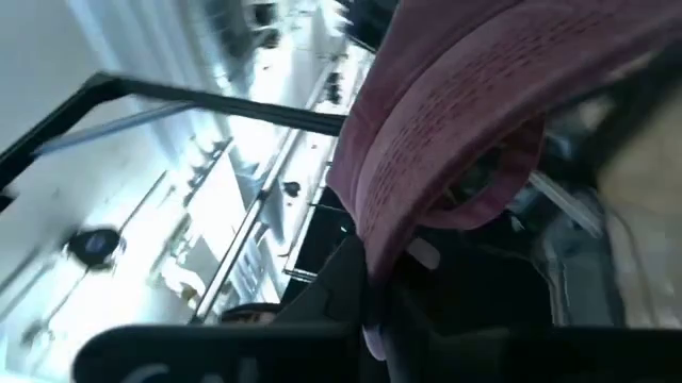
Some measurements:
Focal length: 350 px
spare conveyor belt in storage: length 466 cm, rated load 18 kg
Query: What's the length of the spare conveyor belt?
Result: The spare conveyor belt is 466 cm long.
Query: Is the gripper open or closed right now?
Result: It looks closed, pinching the fabric.
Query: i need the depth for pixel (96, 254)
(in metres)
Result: 2.093 m
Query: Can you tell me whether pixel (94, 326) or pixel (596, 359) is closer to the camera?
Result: Pixel (596, 359)
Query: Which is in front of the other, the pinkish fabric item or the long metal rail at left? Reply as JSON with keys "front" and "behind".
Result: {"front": "pinkish fabric item", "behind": "long metal rail"}
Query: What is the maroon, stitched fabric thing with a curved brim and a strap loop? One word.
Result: cap
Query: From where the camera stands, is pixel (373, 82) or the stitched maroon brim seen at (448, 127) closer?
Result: The stitched maroon brim seen at (448, 127)
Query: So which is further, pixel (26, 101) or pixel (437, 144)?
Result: Pixel (26, 101)
